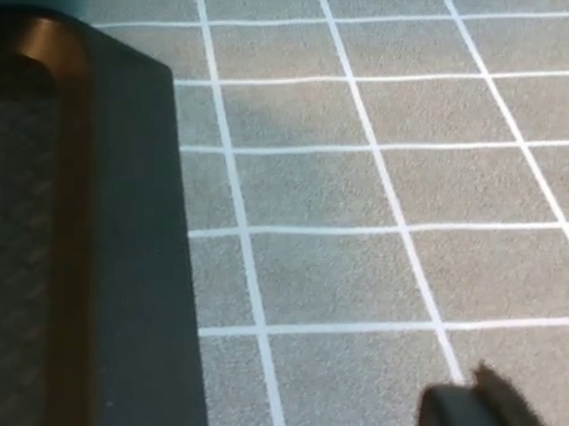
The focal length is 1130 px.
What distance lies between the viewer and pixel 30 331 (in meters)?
0.313

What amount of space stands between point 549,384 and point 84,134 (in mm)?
153

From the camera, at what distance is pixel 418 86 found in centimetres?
42.9

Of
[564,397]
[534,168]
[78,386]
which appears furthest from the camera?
[534,168]

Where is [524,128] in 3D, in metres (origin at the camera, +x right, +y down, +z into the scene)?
(0.084, -0.030, 0.414)

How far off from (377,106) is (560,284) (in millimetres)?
100

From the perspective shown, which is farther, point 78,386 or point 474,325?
point 474,325

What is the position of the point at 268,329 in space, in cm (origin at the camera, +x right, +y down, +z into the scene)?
(-0.5, 3.3, 32.9)

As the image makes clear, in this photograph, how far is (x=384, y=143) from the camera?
401 millimetres

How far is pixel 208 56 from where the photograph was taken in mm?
434

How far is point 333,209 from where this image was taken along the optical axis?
0.372 m

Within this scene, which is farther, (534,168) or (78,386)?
(534,168)

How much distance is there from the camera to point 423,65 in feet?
1.443

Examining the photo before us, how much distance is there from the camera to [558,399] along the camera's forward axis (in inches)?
12.60

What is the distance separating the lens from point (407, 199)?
1.240ft

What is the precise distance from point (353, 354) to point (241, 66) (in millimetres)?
147

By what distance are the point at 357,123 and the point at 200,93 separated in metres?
0.058

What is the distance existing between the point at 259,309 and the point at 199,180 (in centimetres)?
6.1

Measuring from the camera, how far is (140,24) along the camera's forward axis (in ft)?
1.471

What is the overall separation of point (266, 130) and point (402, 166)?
4.9 cm

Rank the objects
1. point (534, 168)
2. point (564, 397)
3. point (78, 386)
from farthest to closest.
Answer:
point (534, 168) > point (564, 397) > point (78, 386)

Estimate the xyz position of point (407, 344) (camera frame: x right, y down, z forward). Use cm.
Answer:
(3.4, 3.7, 33.0)

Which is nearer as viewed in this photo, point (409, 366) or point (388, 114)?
point (409, 366)
